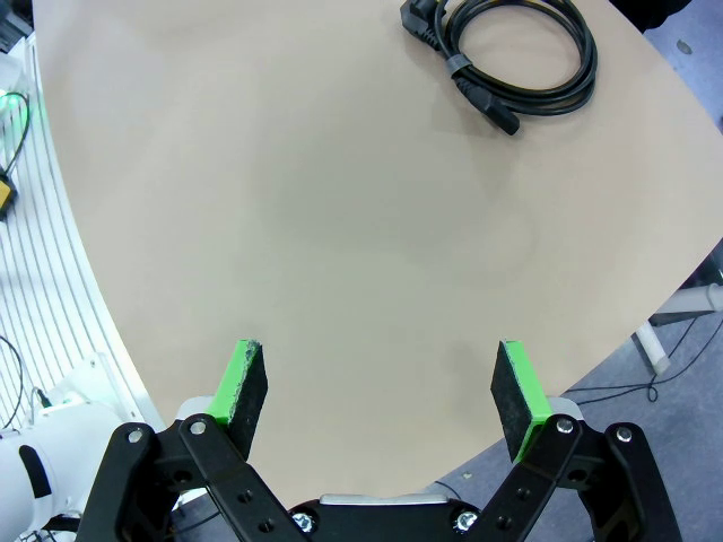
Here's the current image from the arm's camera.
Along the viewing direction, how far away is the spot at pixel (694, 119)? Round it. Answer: 28 centimeters
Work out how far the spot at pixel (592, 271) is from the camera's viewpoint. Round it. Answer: 29 centimeters
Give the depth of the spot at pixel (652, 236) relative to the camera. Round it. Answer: 28 centimeters
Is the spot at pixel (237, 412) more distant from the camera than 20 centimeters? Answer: no
